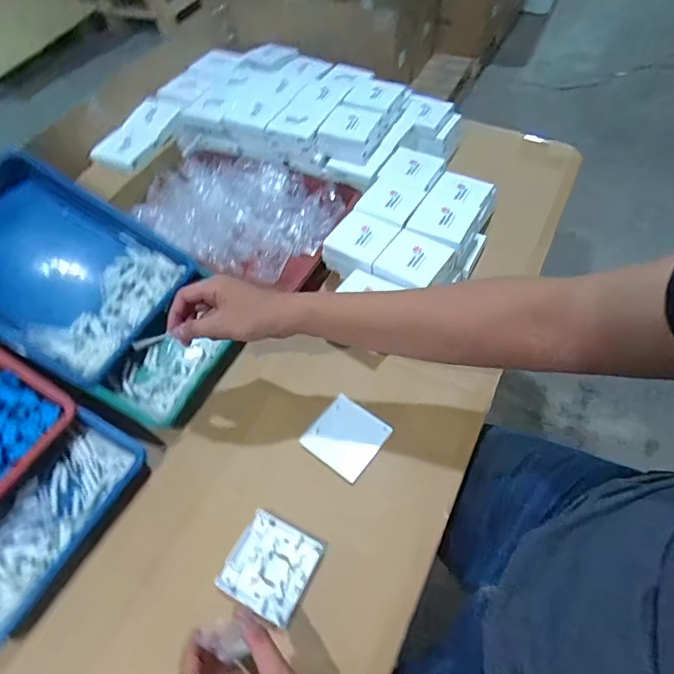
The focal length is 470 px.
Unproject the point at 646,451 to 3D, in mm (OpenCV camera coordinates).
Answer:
(869, 320, 1308)

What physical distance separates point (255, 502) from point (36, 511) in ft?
0.830

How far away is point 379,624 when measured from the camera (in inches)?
19.37

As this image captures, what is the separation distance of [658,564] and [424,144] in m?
0.738

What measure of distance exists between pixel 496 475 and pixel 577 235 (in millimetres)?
1474

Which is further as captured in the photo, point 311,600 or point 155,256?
point 155,256

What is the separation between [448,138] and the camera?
87.3 centimetres

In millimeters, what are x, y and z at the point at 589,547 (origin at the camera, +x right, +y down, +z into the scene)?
(194, 162, 359)

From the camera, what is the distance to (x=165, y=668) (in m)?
0.466

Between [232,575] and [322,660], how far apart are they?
123 millimetres

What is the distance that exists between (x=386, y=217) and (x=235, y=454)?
0.406 metres

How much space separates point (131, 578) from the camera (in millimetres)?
522

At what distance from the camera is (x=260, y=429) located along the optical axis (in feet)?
2.005

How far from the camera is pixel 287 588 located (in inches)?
19.44

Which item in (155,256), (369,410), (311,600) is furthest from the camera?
(155,256)

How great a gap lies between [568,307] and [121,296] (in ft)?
1.878

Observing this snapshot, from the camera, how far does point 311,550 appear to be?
512 millimetres

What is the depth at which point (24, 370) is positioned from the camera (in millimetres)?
570

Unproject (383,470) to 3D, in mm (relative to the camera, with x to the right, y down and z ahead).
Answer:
(56, 164, 571)

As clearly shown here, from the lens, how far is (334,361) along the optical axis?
662 millimetres

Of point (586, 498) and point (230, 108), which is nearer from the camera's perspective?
point (586, 498)

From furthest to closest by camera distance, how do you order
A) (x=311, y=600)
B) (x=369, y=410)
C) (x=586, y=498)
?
(x=369, y=410)
(x=311, y=600)
(x=586, y=498)

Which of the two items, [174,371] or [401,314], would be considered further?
[174,371]
